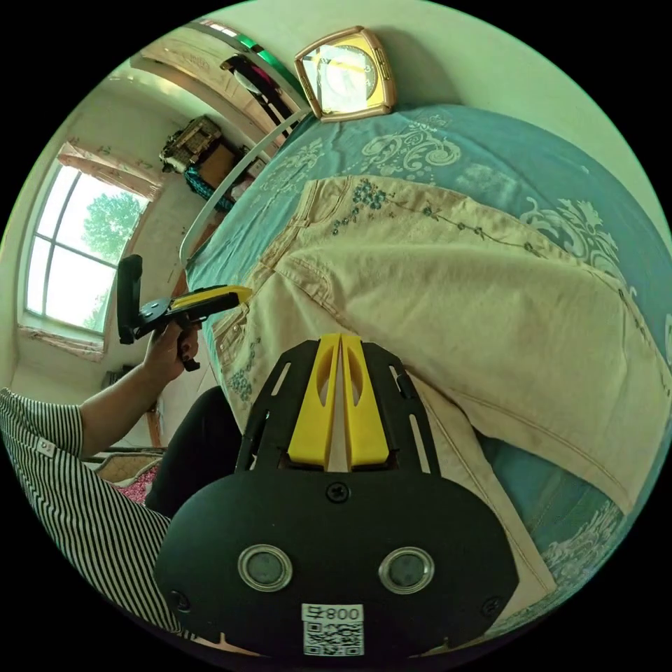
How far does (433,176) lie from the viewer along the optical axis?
0.230 meters

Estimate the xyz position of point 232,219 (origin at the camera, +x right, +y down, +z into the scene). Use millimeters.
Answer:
(-369, -434, 549)

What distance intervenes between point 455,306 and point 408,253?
0.292ft

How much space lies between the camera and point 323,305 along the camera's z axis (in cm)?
26.7

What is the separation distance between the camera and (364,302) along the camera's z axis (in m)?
0.245

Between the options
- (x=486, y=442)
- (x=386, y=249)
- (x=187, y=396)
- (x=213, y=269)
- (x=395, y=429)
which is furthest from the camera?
(x=187, y=396)

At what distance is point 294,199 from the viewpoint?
15.40 inches

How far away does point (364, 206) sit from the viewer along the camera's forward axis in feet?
0.858

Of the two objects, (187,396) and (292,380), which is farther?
(187,396)

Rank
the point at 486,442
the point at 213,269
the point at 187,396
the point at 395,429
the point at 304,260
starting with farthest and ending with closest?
the point at 187,396
the point at 213,269
the point at 304,260
the point at 486,442
the point at 395,429

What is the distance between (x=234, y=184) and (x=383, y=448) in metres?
2.243

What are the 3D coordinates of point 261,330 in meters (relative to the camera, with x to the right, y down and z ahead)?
(-0.128, -0.023, 0.317)

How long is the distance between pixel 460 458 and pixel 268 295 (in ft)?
1.167

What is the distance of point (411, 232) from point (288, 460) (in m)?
0.286

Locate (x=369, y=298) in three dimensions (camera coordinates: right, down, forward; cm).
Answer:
(4.1, -5.7, 24.3)

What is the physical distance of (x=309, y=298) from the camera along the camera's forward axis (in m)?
0.283

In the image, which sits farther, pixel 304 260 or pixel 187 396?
pixel 187 396

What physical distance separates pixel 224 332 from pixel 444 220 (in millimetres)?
437

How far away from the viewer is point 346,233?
28.3 centimetres

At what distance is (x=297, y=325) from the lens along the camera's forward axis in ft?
0.924

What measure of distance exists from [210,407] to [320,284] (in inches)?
12.77

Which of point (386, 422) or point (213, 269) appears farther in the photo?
point (213, 269)

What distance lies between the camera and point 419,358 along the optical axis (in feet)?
0.644
